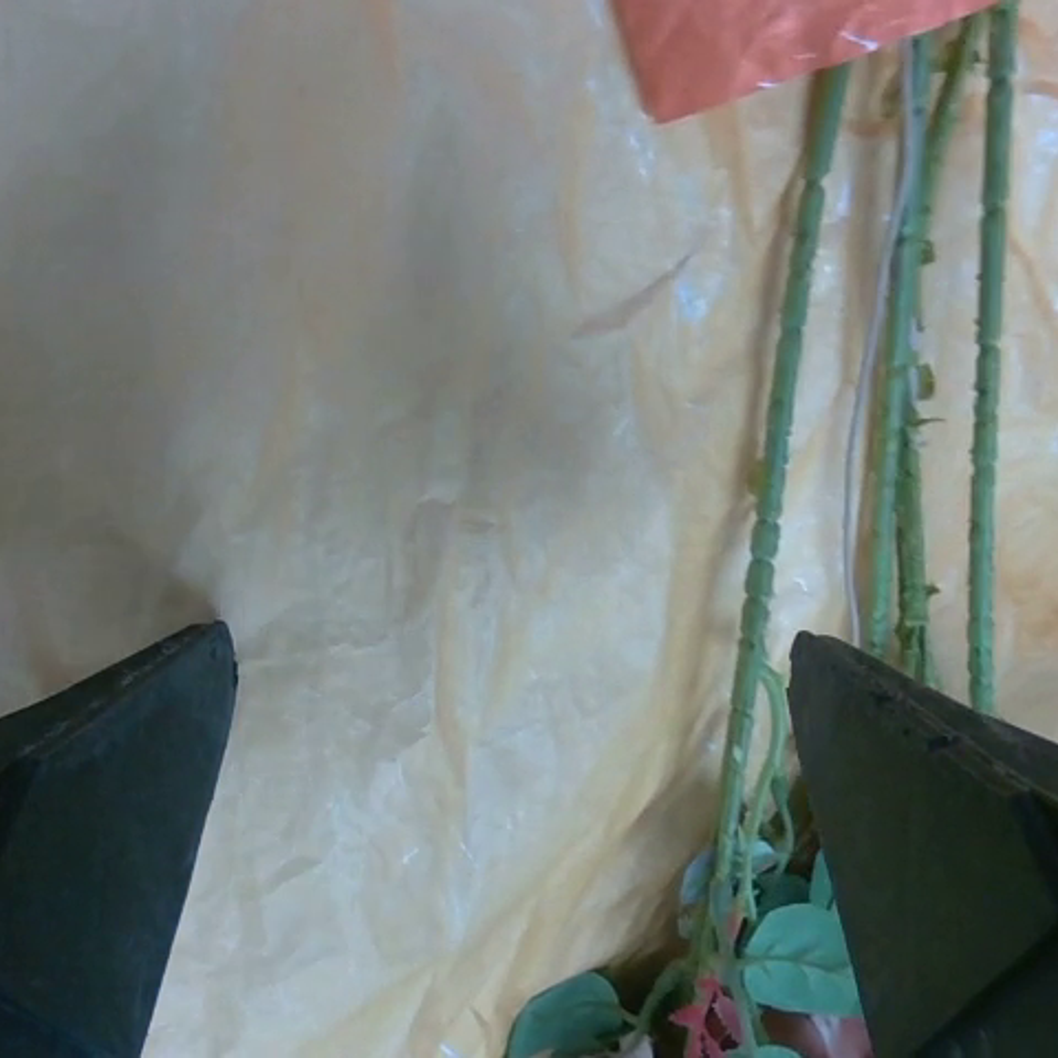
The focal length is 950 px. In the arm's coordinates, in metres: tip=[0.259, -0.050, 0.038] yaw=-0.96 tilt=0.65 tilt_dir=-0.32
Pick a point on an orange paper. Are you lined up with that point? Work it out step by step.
Orange paper: at (715, 49)
Going straight down, the gripper lands at: (430, 575)
Gap right in the picture ≈ 0.053 m
Gap up in the picture ≈ 0.083 m
Picture right, in the arm's axes = (cos(yaw), sin(yaw)) = (cos(-0.96), sin(-0.96)) = (0.574, -0.819)
Picture up, in the arm's axes = (-sin(yaw), cos(yaw)) = (0.819, 0.574)
Move = gap right × picture right + gap up × picture up = 0.053 × (0.574, -0.819) + 0.083 × (0.819, 0.574) = (0.098, 0.004) m
Goal = tip + move = (0.259, -0.050) + (0.098, 0.004) = (0.357, -0.046) m
Length of the move = √(0.098² + 0.004²) = 0.098 m
Lined up (within 0.02 m)? 0.098 ≥ 0.02, so no
